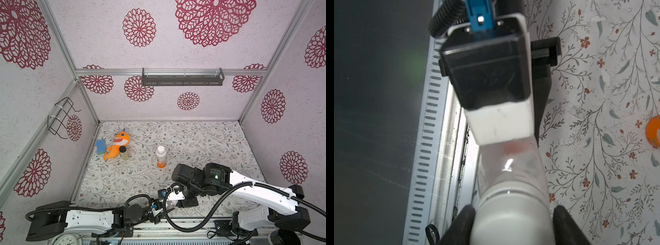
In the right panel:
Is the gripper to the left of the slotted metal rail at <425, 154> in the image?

No

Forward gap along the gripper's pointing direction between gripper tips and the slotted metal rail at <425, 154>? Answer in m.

Around 0.186 m

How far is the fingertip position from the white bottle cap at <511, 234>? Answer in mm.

Around 23 mm

